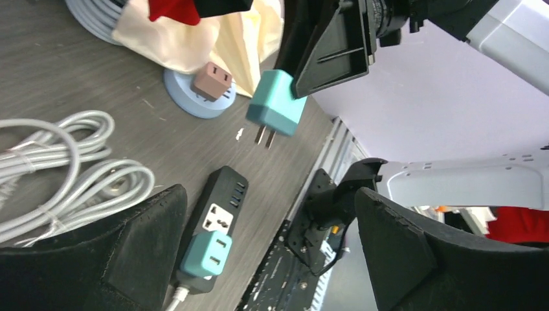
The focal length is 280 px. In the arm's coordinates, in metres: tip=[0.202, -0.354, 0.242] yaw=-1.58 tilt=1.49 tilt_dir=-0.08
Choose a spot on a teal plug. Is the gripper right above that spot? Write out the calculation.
Teal plug: at (202, 264)
Where the gripper would land: (131, 263)
Error right in the image ≈ 0.043 m
Error up in the image ≈ -0.007 m
Image right, in the arm's axes = (cos(yaw), sin(yaw)) = (cos(-1.58), sin(-1.58)) = (-0.009, -1.000)
Image up, in the arm's axes = (-sin(yaw), cos(yaw)) = (1.000, -0.009)
Move = error right × image right + error up × image up = 0.043 × (-0.009, -1.000) + (-0.007) × (1.000, -0.009) = (-0.007, -0.043) m
New position = tip + move = (0.202, -0.354) + (-0.007, -0.043) = (0.195, -0.397) m
Distance to move = √((-0.007)² + (-0.043)²) = 0.044 m
Lined up (within 0.02 m)? 0.044 ≥ 0.02, so no
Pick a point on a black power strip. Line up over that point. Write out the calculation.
Black power strip: at (225, 188)
Where the gripper would land: (131, 263)
Error right in the image ≈ 0.082 m
Error up in the image ≈ 0.102 m
Image right, in the arm's axes = (cos(yaw), sin(yaw)) = (cos(-1.58), sin(-1.58)) = (-0.009, -1.000)
Image up, in the arm's axes = (-sin(yaw), cos(yaw)) = (1.000, -0.009)
Move = error right × image right + error up × image up = 0.082 × (-0.009, -1.000) + 0.102 × (1.000, -0.009) = (0.101, -0.083) m
New position = tip + move = (0.202, -0.354) + (0.101, -0.083) = (0.303, -0.437) m
Distance to move = √(0.101² + (-0.083)²) = 0.131 m
Already lined up (within 0.02 m)? 0.131 ≥ 0.02, so no
